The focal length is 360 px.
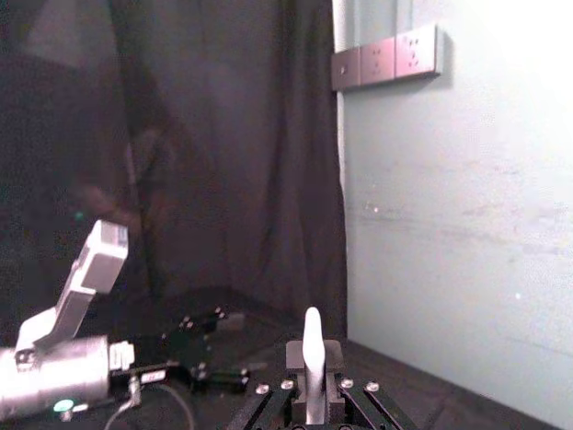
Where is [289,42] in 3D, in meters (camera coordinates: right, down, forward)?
(0.007, -0.412, 0.864)

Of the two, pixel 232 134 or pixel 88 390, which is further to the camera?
pixel 232 134

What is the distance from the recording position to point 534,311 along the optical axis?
67.8cm

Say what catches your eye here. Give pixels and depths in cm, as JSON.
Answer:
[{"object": "dark curtain", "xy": [225, 151], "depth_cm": 85.3}]

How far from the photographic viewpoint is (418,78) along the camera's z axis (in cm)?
77.0

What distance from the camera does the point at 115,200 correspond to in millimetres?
740

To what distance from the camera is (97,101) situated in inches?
27.14

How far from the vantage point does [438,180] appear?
0.777m

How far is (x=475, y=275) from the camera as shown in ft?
2.454

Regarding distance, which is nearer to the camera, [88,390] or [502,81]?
[88,390]

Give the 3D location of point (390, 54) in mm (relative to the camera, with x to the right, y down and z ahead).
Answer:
(224, -345, 775)

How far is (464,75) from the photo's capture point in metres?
0.712

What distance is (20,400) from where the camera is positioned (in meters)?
0.298

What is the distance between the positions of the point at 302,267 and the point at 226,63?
0.536 metres

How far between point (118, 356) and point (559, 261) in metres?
0.718

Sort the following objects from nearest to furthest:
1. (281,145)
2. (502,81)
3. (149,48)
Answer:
1. (502,81)
2. (149,48)
3. (281,145)

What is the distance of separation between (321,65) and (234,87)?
227 millimetres

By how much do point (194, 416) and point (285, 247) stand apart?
537 mm
